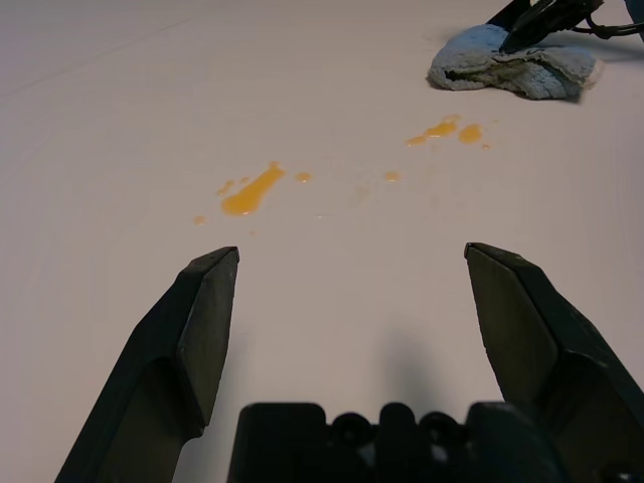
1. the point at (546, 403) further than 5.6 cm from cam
yes
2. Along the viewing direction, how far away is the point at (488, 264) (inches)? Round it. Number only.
4
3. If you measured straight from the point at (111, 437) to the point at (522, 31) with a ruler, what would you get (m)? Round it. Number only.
0.45
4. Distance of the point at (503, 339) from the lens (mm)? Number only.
98
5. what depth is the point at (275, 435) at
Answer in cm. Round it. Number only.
6
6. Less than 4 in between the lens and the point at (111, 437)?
yes
